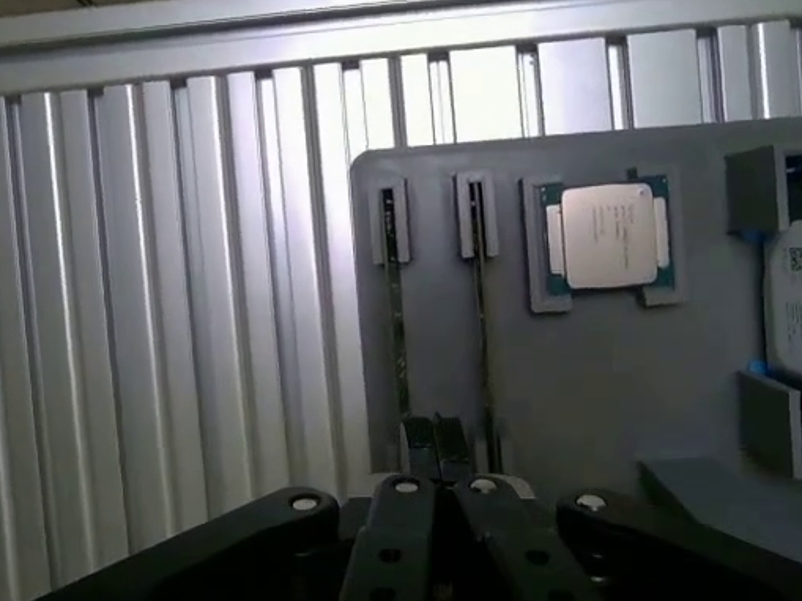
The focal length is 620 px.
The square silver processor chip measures 0.038 m across.
